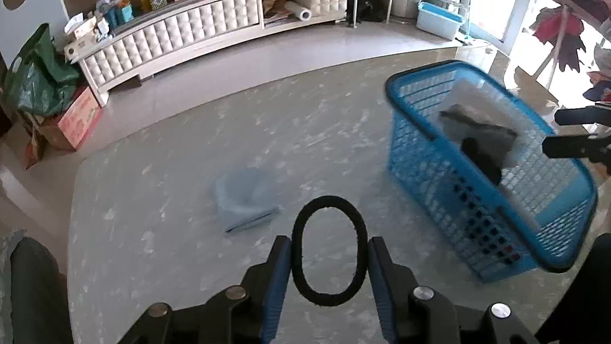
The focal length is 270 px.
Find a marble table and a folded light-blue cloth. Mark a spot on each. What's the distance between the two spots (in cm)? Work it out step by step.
Marble table: at (151, 228), depth ≈ 28.9 cm
Folded light-blue cloth: at (246, 202), depth ≈ 31.5 cm
Gap in the image plane ≈ 13.7 cm
Depth gap = 31.5 - 28.9 = 2.6 cm
Distance = sqrt(gap in the image plane^2 + depth gap^2) = sqrt(13.7^2 + 2.6^2) = 13.9 cm
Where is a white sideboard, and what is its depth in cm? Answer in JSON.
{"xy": [185, 26], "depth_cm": 110.6}
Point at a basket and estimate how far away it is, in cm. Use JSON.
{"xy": [487, 187], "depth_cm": 18.2}
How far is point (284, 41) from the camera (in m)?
1.425
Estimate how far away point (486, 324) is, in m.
0.061
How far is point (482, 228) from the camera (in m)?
0.211
